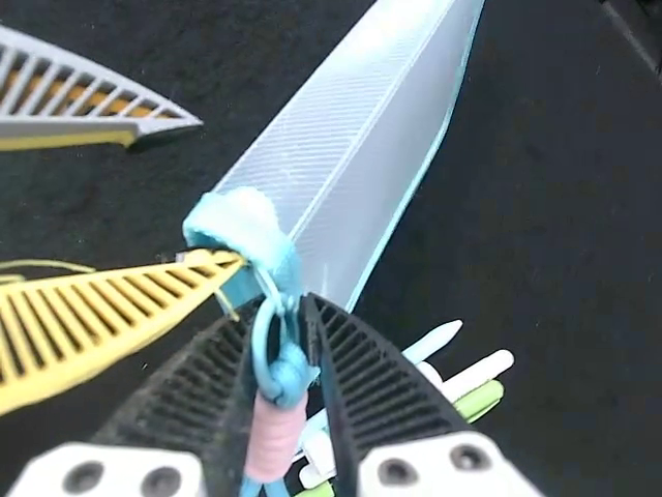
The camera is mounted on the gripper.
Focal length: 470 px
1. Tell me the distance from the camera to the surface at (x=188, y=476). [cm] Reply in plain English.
The z-distance from the camera to the surface at (x=188, y=476) is 6.9 centimeters.
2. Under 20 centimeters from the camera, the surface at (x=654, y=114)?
no
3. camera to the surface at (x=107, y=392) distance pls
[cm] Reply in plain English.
From the viewpoint of this photo, the surface at (x=107, y=392) is 24.3 centimeters away.
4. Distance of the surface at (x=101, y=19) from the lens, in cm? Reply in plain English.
The camera is separated from the surface at (x=101, y=19) by 28.0 centimeters.
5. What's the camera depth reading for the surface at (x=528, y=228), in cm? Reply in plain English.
The range from the camera to the surface at (x=528, y=228) is 31.4 centimeters.
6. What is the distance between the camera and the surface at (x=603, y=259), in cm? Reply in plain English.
The distance between the camera and the surface at (x=603, y=259) comes out to 32.1 centimeters.
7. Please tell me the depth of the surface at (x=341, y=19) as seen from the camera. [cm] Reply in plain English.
The surface at (x=341, y=19) lies at roughly 31.5 centimeters from the camera.
